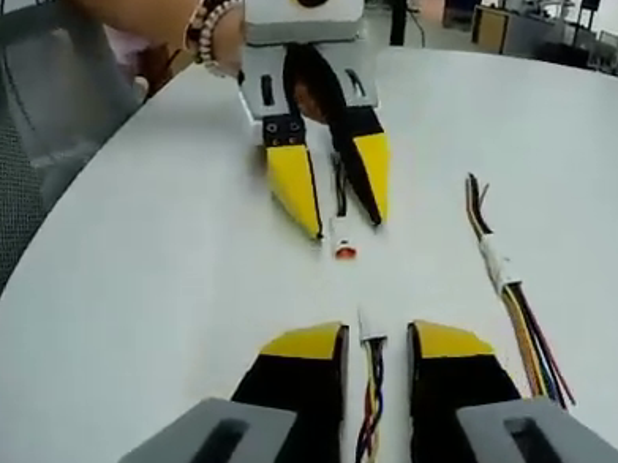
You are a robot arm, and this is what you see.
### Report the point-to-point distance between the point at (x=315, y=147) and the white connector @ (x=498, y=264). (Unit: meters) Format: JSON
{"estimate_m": 0.159}

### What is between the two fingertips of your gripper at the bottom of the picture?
a white connector with wires

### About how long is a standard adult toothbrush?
about 19 centimetres

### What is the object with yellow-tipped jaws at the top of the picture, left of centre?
another gripper

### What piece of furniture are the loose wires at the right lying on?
table

